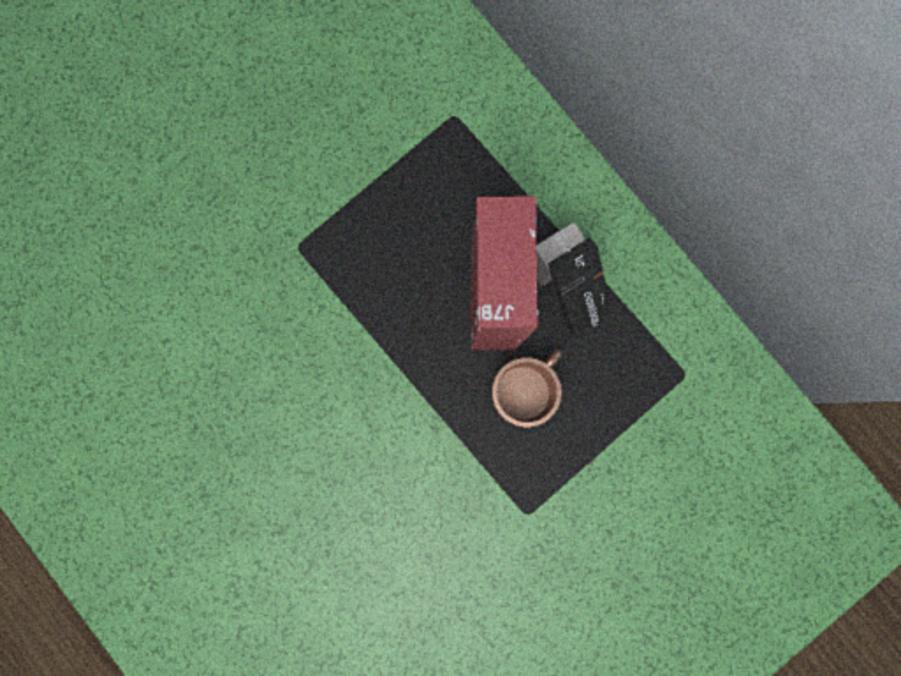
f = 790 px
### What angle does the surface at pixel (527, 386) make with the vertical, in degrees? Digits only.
90

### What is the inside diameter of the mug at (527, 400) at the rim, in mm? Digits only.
68

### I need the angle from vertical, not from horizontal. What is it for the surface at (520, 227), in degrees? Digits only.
90

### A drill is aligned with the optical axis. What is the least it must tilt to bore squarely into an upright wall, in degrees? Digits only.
85

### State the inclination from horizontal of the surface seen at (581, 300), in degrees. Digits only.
57

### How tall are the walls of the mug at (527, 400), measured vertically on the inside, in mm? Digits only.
60

